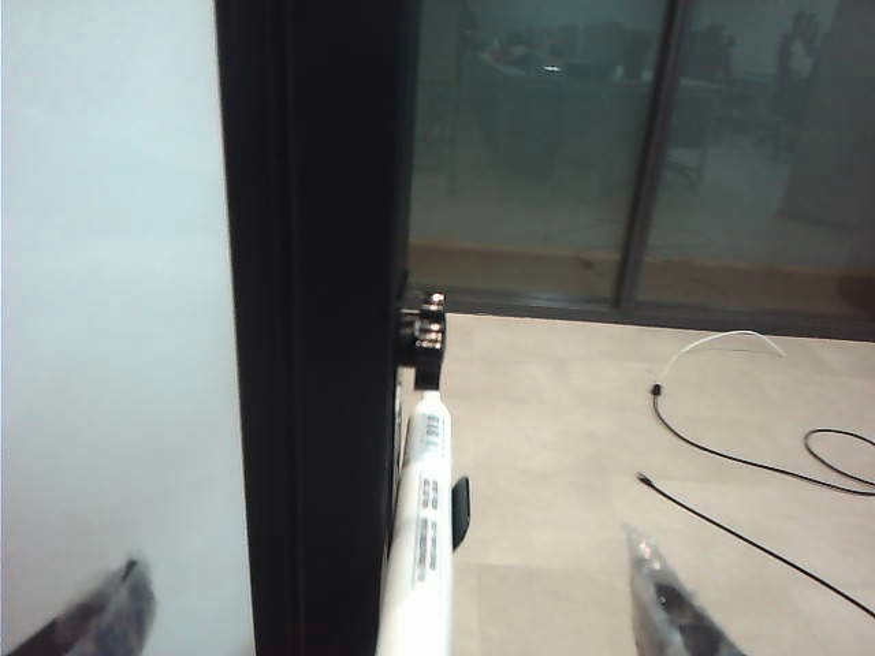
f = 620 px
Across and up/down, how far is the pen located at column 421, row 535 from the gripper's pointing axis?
0.3 cm to the right, 3.7 cm down
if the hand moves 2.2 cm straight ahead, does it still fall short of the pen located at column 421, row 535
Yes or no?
Yes
